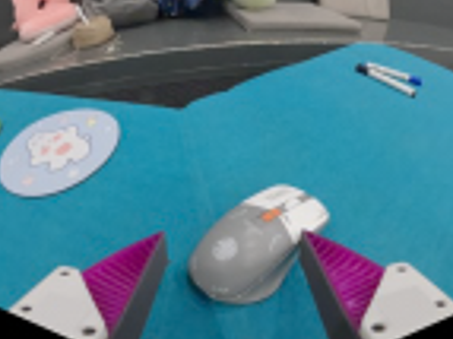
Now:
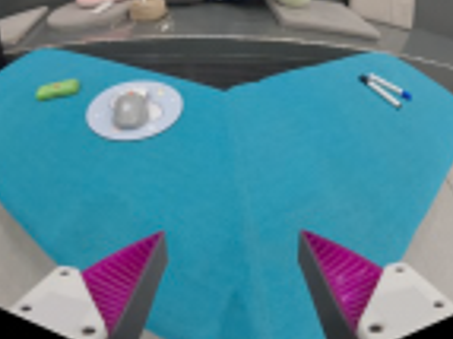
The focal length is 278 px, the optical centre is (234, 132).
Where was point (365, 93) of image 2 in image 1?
[368, 85]
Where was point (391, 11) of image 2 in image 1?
[365, 2]
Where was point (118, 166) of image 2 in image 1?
[24, 236]
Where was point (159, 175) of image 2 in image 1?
[78, 251]
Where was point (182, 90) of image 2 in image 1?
[119, 114]
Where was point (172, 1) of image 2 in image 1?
[120, 23]
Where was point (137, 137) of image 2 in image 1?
[51, 190]
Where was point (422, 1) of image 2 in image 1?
out of view
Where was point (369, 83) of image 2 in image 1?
[368, 73]
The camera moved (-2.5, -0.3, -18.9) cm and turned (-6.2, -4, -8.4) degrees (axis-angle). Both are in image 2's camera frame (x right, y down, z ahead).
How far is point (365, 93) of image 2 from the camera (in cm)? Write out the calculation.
In image 1: (368, 85)
Lens distortion: too large to triangulate
Depth ≈ 66.3 cm
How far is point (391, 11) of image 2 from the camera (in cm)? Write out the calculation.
In image 1: (365, 2)
Lens distortion: too large to triangulate
Depth ≈ 130.7 cm
